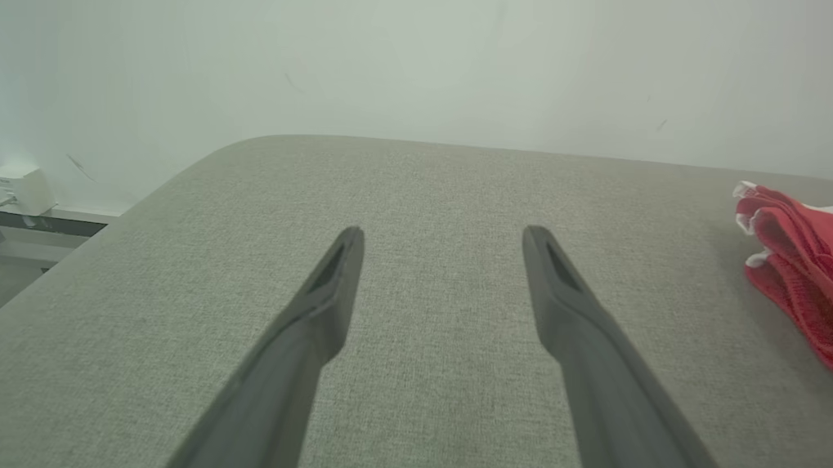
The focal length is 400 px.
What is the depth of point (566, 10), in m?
0.540
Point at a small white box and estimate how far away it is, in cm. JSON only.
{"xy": [17, 189], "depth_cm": 72.5}
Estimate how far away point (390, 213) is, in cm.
32.5
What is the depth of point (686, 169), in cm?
44.2
